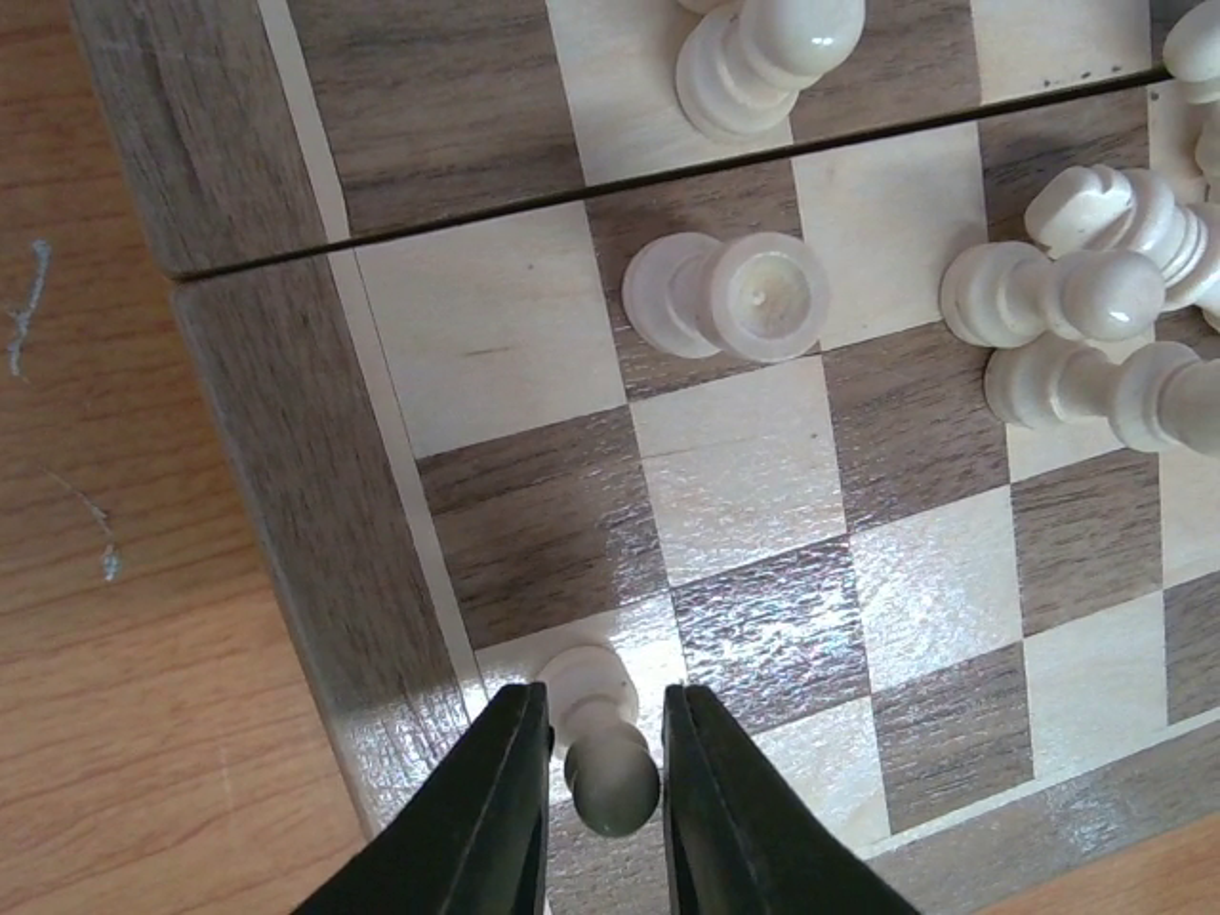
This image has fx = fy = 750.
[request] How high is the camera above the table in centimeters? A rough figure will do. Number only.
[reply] 13
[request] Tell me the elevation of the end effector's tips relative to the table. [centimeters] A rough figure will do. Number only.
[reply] 4
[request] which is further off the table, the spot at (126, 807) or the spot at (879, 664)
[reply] spot at (879, 664)
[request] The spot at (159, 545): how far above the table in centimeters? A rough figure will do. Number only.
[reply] 0
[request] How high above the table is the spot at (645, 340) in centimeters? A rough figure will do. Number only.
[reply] 3
